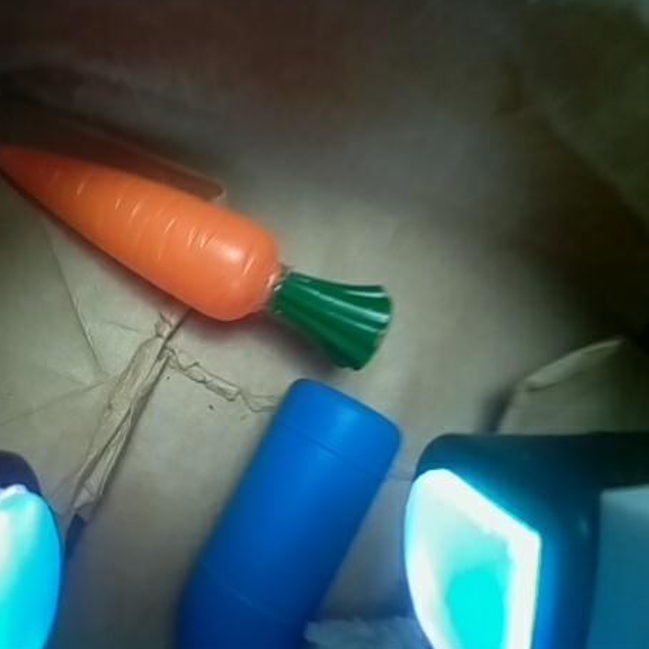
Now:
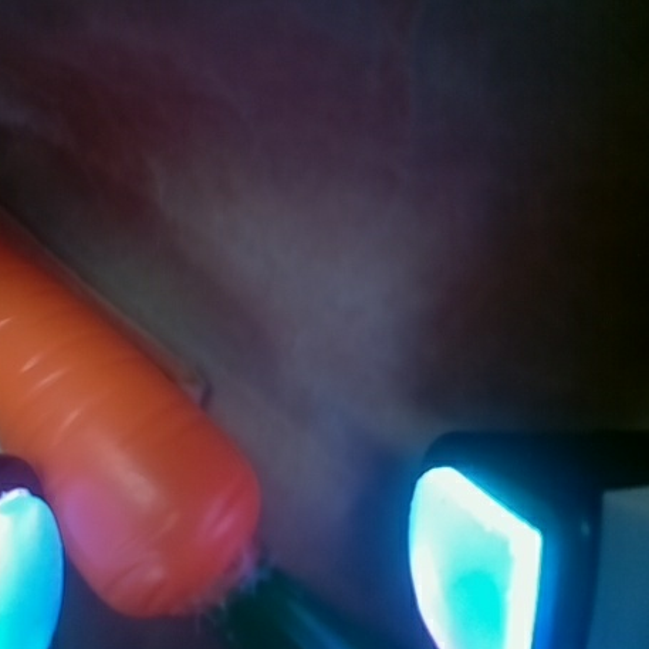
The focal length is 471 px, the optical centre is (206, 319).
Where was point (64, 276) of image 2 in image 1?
[127, 157]
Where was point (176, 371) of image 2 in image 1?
[210, 192]
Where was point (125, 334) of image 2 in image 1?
[175, 179]
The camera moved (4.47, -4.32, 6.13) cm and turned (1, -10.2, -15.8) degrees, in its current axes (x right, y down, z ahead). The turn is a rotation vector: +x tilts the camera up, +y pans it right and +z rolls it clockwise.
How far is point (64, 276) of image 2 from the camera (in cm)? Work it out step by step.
Same point in image 1: (127, 157)
Lens distortion: small
Corrected for the turn = (127, 157) rotated by (-1, 10.2, 15.8) degrees = (256, 163)
Shift in x = 256 − 64 = 192 px
Pixels from centre = 256 − 206 = 50 px
Depth = (focal length × move right − pixels from centre × move ahead) ÷ shift = (471 × 4.47 − 50 × 6.13) ÷ 192 = (2105.37 − 306.5) ÷ 192 = 1798.87 ÷ 192 = 9.4 cm
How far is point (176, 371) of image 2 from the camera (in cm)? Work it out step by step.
Same point in image 1: (210, 192)
Lens distortion: small
Corrected for the turn = (210, 192) rotated by (-1, 10.2, 15.8) degrees = (328, 215)
Shift in y = 215 − 371 = -156 px
Pixels from centre = 215 − 319 = -104 px
Depth = (focal length × move down − pixels from centre × move ahead) ÷ shift = (471 × (-4.32) − (-104) × 6.13) ÷ (-156) = (-2034.72 − (-637.52)) ÷ (-156) = -1397.2 ÷ (-156) = 9.0 cm
